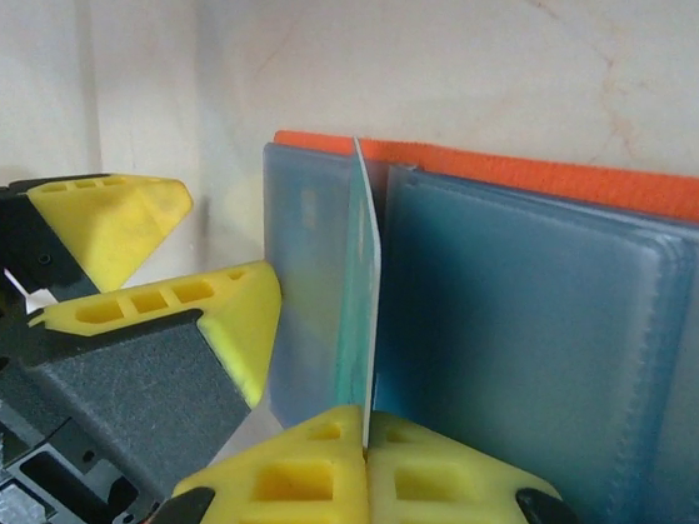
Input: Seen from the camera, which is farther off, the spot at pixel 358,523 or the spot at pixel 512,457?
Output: spot at pixel 512,457
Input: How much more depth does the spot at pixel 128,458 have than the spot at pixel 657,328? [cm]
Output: 6.3
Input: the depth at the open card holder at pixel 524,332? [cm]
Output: 7.7
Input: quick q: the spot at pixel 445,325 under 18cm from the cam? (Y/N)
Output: Y
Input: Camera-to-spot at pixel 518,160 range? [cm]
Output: 8.3
